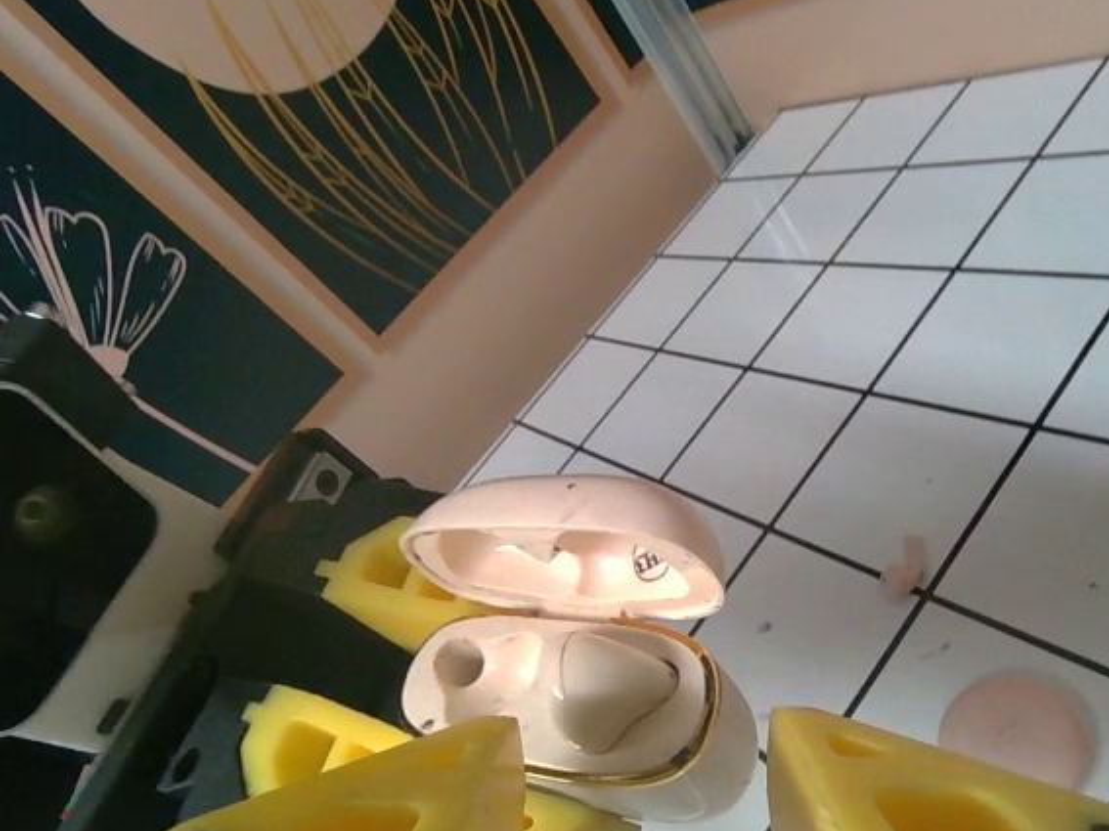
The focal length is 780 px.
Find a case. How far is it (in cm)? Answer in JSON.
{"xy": [636, 724], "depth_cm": 10.0}
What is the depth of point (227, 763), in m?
0.125
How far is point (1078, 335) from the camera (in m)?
0.385
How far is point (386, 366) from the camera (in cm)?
67.1
